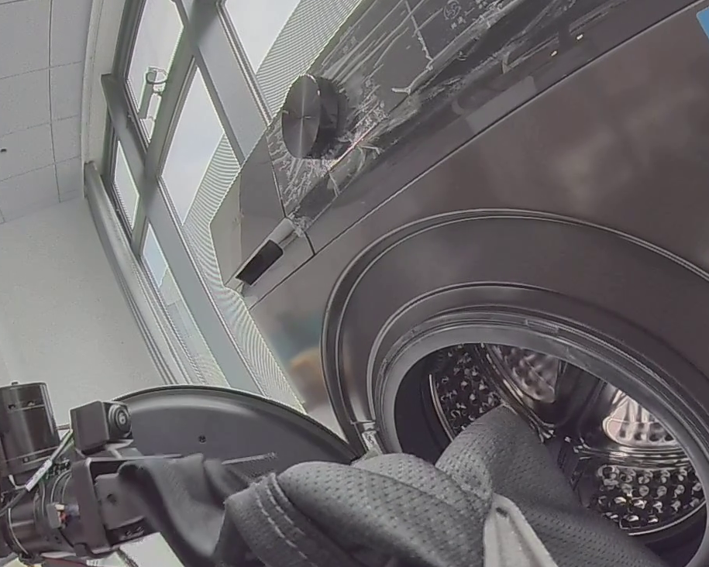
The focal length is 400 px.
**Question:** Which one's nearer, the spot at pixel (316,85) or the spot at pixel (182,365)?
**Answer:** the spot at pixel (316,85)

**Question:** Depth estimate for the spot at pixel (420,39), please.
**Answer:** ~0.20 m

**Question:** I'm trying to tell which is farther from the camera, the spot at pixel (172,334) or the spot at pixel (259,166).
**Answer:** the spot at pixel (172,334)

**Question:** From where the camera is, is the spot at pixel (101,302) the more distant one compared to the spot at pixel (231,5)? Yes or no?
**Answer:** yes

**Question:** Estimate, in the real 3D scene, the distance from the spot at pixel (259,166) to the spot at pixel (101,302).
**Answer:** ~3.99 m

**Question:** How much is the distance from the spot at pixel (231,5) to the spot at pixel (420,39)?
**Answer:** ~1.74 m

